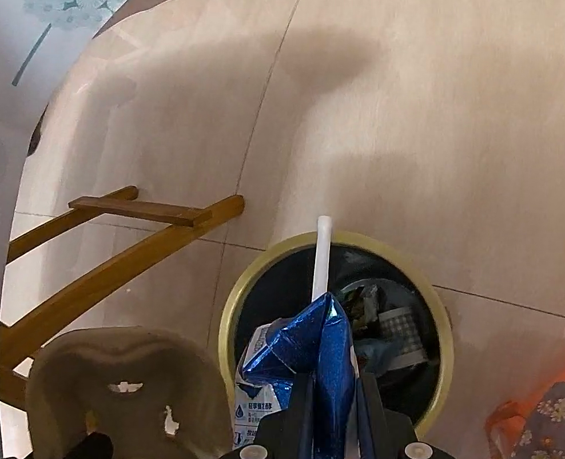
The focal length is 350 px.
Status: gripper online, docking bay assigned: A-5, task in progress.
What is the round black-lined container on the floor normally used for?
Holding rubbish

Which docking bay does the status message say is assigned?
The assigned docking bay is A-5.

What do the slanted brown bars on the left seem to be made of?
Wood

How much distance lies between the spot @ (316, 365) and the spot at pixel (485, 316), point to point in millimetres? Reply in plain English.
The segment joining the spot @ (316, 365) and the spot at pixel (485, 316) has a length of 542mm.

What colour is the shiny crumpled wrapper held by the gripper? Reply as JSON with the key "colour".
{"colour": "blue"}

